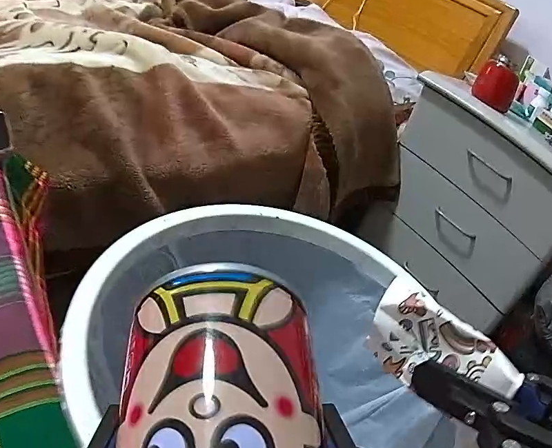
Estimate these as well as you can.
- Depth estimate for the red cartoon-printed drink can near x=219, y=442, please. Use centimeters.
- 7.0 centimeters
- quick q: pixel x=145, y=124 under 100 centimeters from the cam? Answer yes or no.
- yes
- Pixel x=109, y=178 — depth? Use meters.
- 0.505 meters
